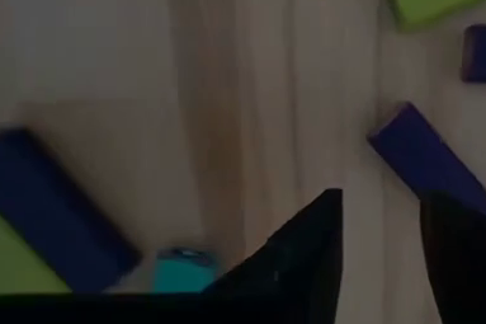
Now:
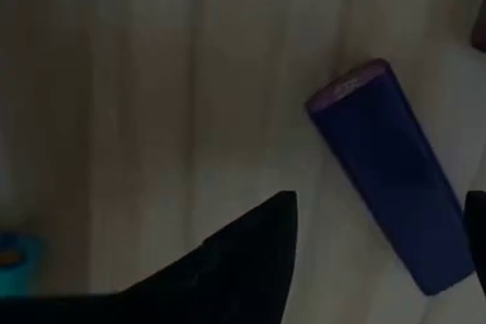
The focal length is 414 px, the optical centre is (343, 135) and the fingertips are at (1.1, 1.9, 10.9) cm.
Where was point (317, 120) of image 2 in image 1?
[374, 140]
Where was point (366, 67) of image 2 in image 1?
[396, 105]
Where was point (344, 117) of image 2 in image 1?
[389, 136]
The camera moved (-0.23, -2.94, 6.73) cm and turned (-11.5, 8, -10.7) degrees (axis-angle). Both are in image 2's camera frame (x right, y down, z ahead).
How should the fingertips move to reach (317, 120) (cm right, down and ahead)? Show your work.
In image 1: (374, 140)
Lens distortion: small
With the camera's turn undone = (374, 140) rotated by (11.5, -8, 10.7) degrees = (323, 57)
Shift in y = 57 - 120 = -63 px
Pixels from centre = 57 - 135 = -78 px
Depth = (focal length × move down - pixels from centre × move ahead) / shift = (414 × (-2.94) - (-78) × 6.73) / (-63) = (-1217.16 - (-524.94)) / (-63) = -692.22 / (-63) = 11.0 cm
Right of the camera = (x - centre x) × depth / focal length = (317 - 343) × 11.0 / 414 = -0.7 cm
Down from the camera = (y - centre y) × depth / focal length = (120 - 135) × 11.0 / 414 = -0.4 cm
Offset = (right, down, depth) - fingertips = (-0.7, -0.4, 11.0) - (1.1, 1.9, 10.9) = (-1.8, -2.3, 0.1) cm
Between the fingers? no
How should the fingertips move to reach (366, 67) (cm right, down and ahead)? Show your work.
In image 1: (396, 105)
Lens distortion: small
With the camera's turn undone = (396, 105) rotated by (11.5, -8, 10.7) degrees = (351, 25)
Shift in y = 25 - 67 = -42 px
Pixels from centre = 25 - 135 = -110 px
Depth = (focal length × move down - pixels from centre × move ahead) / shift = (414 × (-2.94) - (-110) × 6.73) / (-42) = (-1217.16 - (-740.3)) / (-42) = -476.86 / (-42) = 11.4 cm
Right of the camera = (x - centre x) × depth / focal length = (366 - 343) × 11.4 / 414 = 0.6 cm
Down from the camera = (y - centre y) × depth / focal length = (67 - 135) × 11.4 / 414 = -1.9 cm
Offset = (right, down, depth) - fingertips = (0.6, -1.9, 11.4) - (1.1, 1.9, 10.9) = (-0.5, -3.8, 0.5) cm
Between the fingers? no
